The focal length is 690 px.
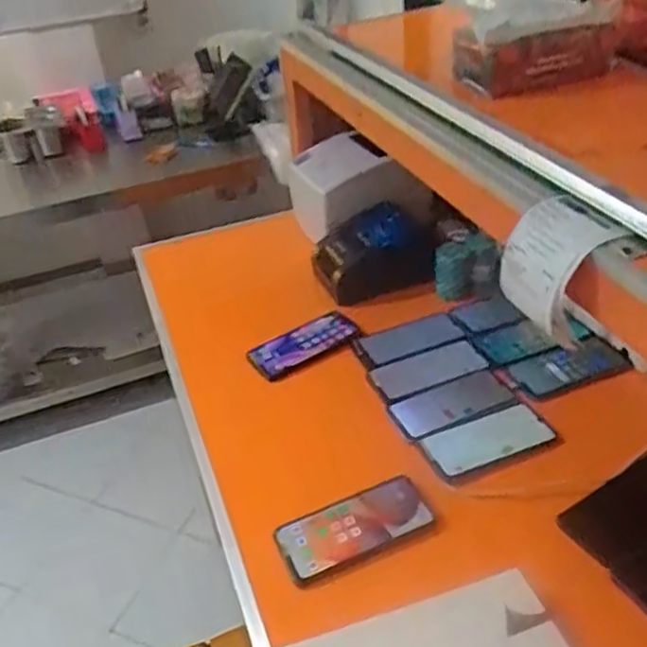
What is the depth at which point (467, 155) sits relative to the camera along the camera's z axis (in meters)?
1.218

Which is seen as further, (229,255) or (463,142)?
(229,255)

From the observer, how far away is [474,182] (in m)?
1.256

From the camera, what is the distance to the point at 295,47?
1.153m

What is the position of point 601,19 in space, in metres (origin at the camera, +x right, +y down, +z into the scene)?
(0.355, -0.389, 0.879)

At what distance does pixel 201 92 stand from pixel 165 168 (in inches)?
9.27

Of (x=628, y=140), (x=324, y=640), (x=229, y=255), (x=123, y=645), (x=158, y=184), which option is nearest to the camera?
(x=324, y=640)

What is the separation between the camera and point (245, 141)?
1.948 metres

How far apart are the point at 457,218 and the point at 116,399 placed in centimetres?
131.0

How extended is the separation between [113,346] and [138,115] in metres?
0.731

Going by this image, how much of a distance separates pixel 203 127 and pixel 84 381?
2.795 ft

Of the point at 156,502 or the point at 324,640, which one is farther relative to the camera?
the point at 156,502

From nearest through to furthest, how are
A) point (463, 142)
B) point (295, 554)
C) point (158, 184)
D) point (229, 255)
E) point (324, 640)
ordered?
point (324, 640), point (295, 554), point (463, 142), point (229, 255), point (158, 184)

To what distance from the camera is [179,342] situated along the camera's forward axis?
1532mm

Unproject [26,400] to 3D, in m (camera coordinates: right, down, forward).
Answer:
(-0.897, 0.232, 2.075)

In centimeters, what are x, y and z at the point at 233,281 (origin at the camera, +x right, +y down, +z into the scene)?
(-19.0, -8.9, 145.0)

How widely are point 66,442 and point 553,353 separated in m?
1.656

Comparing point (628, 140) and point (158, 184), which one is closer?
point (628, 140)

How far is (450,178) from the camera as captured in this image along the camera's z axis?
1244mm

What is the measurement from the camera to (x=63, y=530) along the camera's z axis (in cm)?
200.6

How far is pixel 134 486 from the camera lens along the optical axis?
2.048m

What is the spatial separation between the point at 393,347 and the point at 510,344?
0.174 meters

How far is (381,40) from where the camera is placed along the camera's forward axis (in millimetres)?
1408
